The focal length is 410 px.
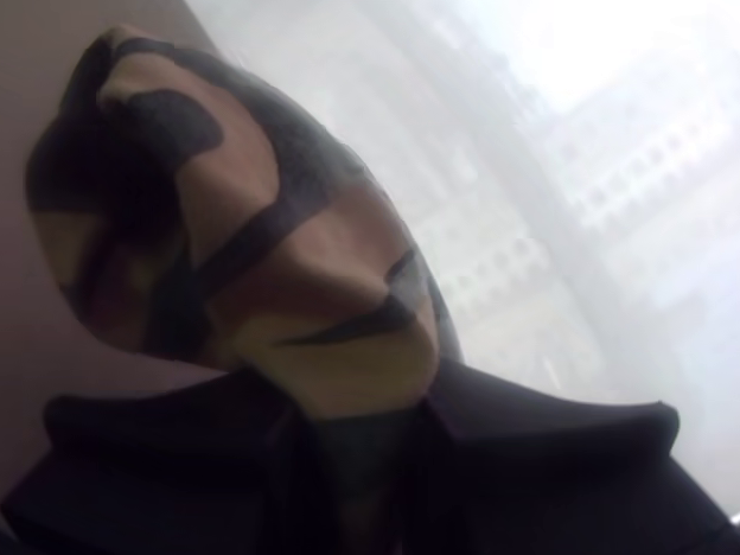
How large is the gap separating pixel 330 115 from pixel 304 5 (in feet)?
0.67

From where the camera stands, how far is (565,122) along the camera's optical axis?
48.9 centimetres

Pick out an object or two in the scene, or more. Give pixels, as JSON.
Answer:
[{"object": "printed cloth", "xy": [293, 256]}]

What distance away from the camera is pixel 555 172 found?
520mm

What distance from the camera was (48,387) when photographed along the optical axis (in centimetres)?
15.8

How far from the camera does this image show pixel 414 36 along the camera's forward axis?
52.3cm

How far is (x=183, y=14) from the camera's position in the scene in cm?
40.4

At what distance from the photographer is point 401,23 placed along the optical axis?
52.2 cm

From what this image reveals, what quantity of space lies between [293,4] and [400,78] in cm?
23.8

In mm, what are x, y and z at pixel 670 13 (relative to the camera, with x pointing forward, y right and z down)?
(360, 427, -356)

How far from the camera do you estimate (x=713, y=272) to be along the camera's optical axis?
1.497ft

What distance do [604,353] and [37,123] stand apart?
74.2 centimetres

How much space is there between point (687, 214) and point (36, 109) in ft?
2.47

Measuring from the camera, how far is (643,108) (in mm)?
435

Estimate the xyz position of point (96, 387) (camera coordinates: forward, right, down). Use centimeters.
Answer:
(18.1, -14.8, 6.3)
